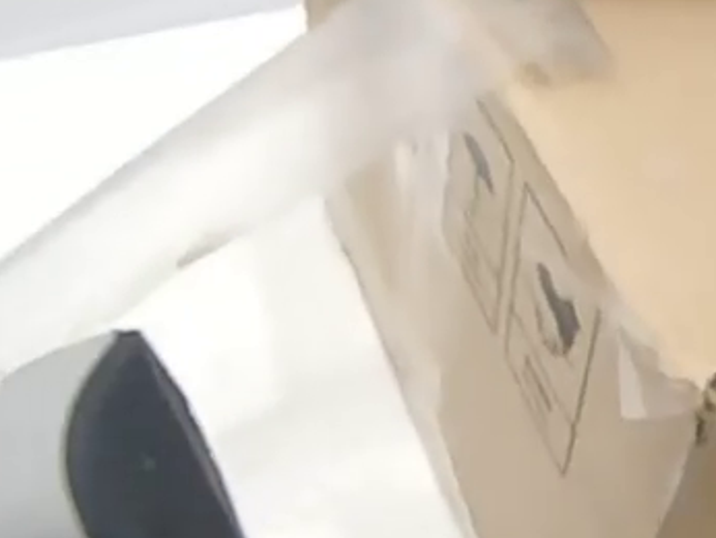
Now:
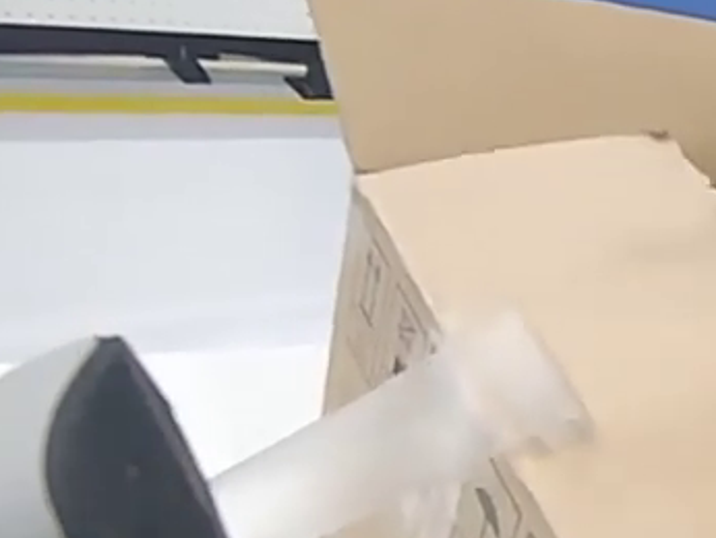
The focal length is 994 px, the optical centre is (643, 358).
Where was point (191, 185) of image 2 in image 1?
out of view
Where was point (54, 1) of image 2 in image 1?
out of view
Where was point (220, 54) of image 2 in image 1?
out of view
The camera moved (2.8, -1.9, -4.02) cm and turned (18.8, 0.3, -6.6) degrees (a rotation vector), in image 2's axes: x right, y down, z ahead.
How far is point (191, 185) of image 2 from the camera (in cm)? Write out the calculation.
In image 1: out of view, so can't triangulate
Depth ≈ 184.6 cm
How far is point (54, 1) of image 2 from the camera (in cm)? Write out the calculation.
In image 1: out of view, so can't triangulate
Depth ≈ 199.0 cm
